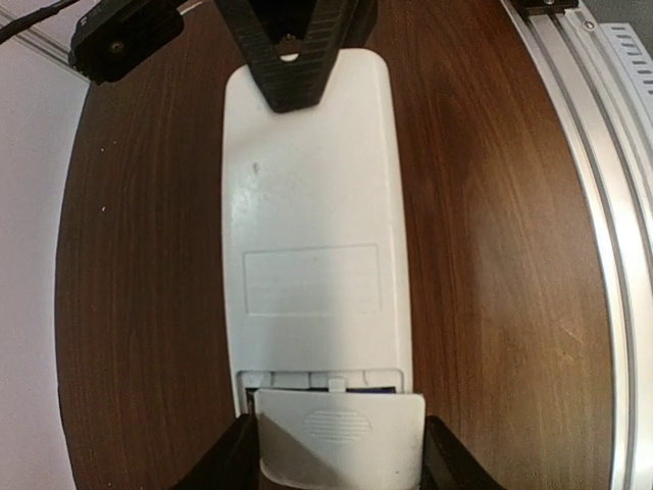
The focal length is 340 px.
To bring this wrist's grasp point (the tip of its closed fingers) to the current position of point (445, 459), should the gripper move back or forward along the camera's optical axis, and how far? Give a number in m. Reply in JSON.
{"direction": "back", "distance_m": 0.025}

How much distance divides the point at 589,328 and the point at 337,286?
8.33 inches

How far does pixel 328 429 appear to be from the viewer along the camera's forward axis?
8.6 cm

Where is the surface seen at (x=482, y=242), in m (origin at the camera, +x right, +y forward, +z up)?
(0.106, 0.233, 0.009)

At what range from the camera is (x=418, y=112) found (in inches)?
10.47

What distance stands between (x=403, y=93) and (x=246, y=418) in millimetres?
277

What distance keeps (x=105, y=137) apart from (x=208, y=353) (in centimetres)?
40.3

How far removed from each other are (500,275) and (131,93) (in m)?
0.565

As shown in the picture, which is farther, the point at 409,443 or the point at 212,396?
the point at 212,396

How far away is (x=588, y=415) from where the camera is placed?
183mm

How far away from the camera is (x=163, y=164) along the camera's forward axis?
36.9 cm

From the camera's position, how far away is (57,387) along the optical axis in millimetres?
410

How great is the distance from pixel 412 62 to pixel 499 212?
15.9cm

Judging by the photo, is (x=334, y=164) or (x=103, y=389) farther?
(x=103, y=389)

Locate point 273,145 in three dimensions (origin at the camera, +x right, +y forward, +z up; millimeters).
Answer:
(-18, 97, 33)

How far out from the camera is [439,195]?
0.819 ft

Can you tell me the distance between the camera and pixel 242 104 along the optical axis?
0.101m

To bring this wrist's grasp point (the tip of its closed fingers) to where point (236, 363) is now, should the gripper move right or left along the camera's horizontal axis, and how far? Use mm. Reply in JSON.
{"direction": "left", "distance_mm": 30}

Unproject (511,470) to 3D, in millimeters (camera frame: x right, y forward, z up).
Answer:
(130, 196, -157)

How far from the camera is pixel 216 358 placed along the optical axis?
0.972ft

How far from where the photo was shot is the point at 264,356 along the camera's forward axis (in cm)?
9.3

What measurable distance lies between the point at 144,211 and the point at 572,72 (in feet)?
1.549

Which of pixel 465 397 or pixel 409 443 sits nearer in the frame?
pixel 409 443

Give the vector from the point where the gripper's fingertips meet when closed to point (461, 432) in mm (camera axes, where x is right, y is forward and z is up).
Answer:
(91, 122, -75)

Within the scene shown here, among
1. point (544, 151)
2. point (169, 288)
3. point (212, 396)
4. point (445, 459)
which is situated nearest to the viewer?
point (445, 459)

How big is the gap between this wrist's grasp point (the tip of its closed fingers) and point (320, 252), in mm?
54

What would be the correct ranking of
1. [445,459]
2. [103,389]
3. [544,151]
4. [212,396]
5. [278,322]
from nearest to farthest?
[445,459]
[278,322]
[544,151]
[212,396]
[103,389]
